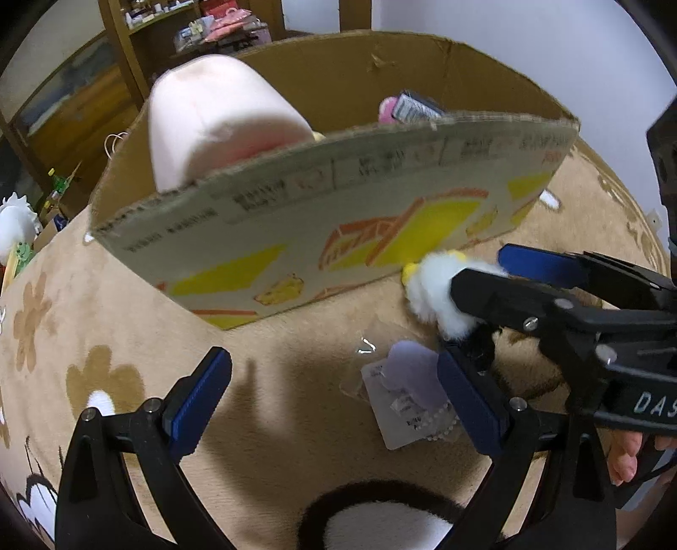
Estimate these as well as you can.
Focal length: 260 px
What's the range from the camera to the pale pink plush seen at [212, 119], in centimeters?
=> Around 5 cm
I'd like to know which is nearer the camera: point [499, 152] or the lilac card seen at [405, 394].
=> Point [499, 152]
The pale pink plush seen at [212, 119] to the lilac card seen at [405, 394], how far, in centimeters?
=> Around 14 cm
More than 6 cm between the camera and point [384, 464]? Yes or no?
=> Yes
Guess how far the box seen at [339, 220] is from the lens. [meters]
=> Around 0.10 m
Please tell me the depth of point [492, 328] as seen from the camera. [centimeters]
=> Around 11 cm
